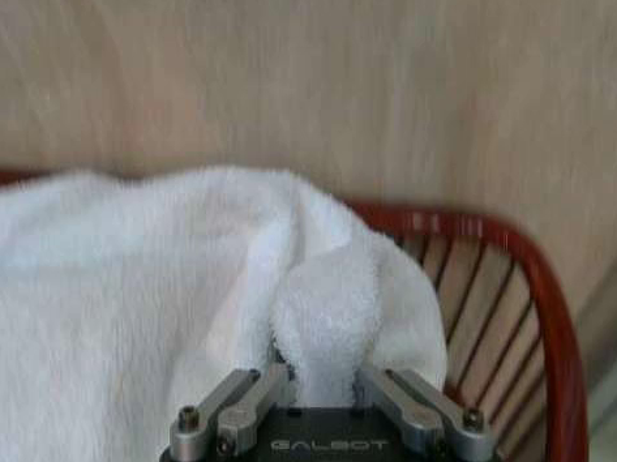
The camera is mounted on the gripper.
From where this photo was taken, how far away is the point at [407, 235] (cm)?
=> From the lens, the point at [407, 235] is about 27.3 cm away.
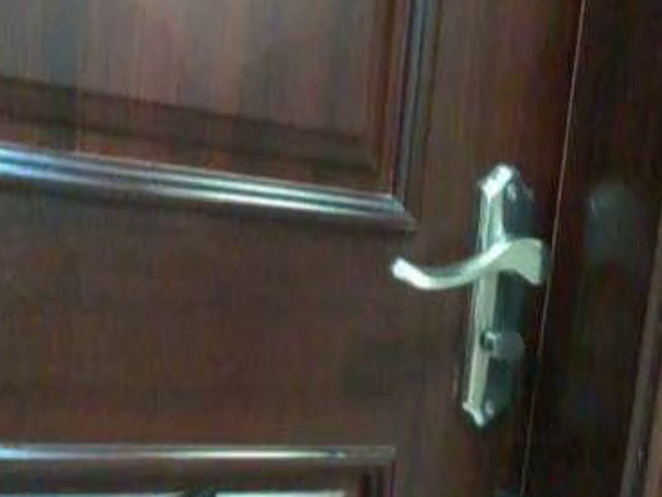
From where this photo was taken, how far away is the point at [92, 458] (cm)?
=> From the lens, the point at [92, 458] is about 36.9 cm away.
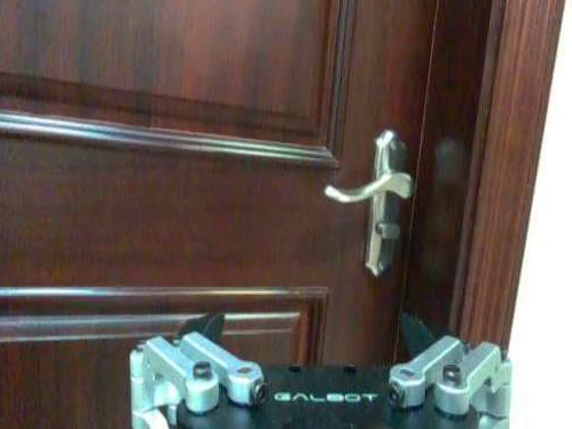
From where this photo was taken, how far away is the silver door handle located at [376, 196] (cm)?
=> From the lens, the silver door handle located at [376, 196] is about 48.5 cm away.
